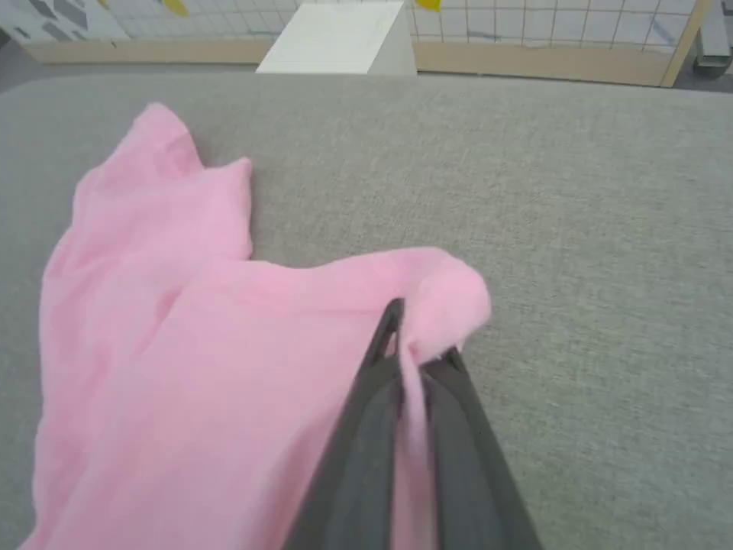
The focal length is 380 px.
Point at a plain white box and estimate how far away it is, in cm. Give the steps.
Position in the image: (337, 38)
Endpoints: (277, 38), (411, 38)
Size in the image = 411 − 277 = 134 px
True size ≈ 25.2 cm
Distance from the camera = focal length × true size ÷ size in the image = 380 × 25.2 ÷ 134 = 71.5 cm
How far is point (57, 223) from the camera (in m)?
0.246
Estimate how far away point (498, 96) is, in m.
0.229
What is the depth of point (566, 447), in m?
0.134
